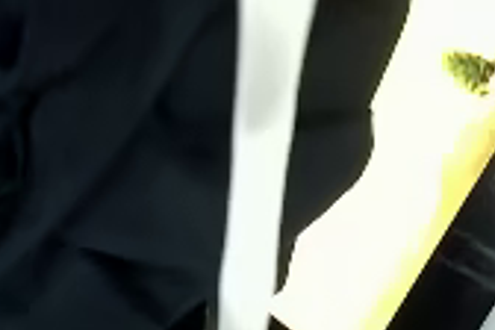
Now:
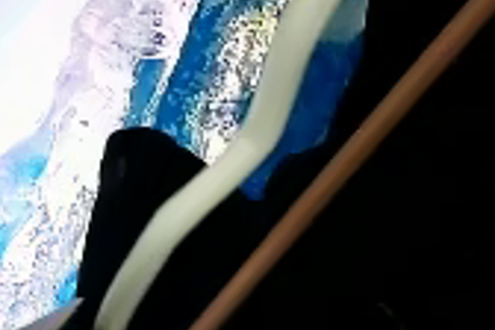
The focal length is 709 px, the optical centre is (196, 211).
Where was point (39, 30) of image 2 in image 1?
out of view
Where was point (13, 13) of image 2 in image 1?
out of view
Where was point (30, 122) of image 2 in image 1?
out of view
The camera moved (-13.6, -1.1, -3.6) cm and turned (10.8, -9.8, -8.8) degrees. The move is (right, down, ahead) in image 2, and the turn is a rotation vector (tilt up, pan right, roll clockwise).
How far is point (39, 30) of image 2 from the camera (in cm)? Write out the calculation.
In image 1: out of view, so can't triangulate
Depth ≈ 52.4 cm
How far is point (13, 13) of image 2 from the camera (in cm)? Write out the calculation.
In image 1: out of view, so can't triangulate
Depth ≈ 53.6 cm
